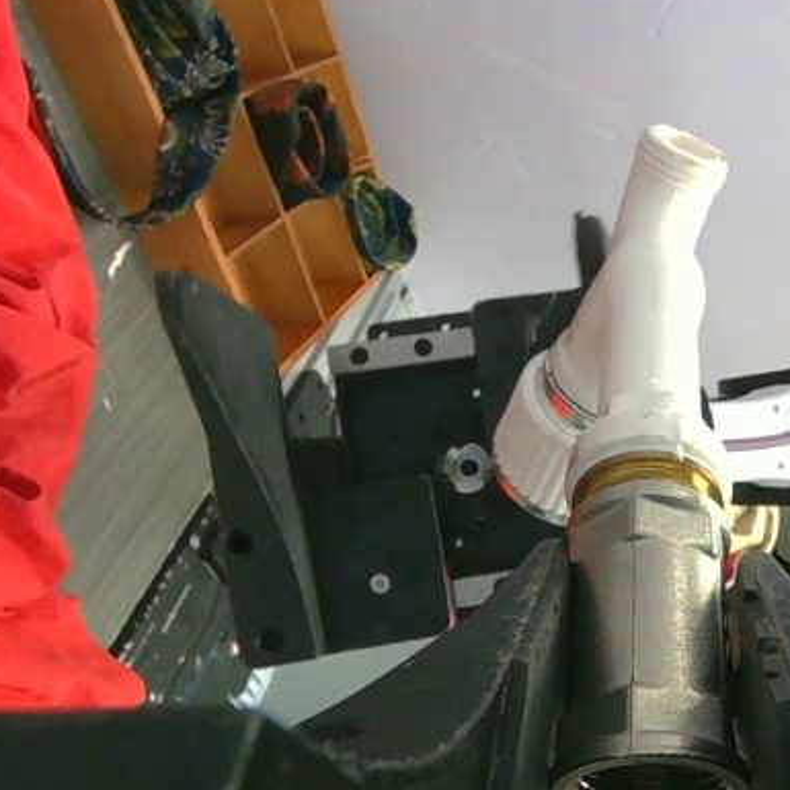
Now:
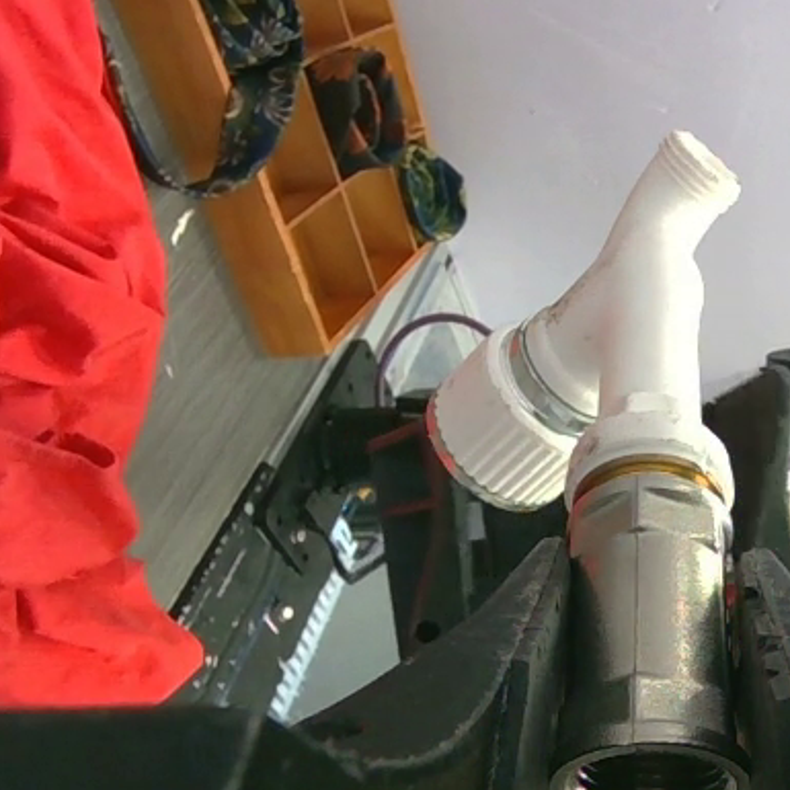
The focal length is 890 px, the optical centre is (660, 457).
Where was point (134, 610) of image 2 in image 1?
[70, 647]
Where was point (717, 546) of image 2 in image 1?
moved
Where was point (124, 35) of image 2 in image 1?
[53, 70]
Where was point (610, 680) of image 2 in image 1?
moved
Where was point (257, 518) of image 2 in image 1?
[203, 551]
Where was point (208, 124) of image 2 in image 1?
[142, 156]
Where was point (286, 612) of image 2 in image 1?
[235, 647]
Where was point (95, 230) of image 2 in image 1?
[21, 262]
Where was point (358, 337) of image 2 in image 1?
[307, 368]
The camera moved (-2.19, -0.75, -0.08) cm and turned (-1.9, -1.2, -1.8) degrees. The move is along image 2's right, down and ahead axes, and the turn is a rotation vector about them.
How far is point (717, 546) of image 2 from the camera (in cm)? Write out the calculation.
In image 1: it moved, so can't triangulate
Depth by eye ≈ 12.9 cm
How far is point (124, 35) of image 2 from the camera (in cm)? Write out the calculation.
In image 1: (53, 70)
Lens distortion: too large to triangulate
Depth by eye ≈ 49.6 cm
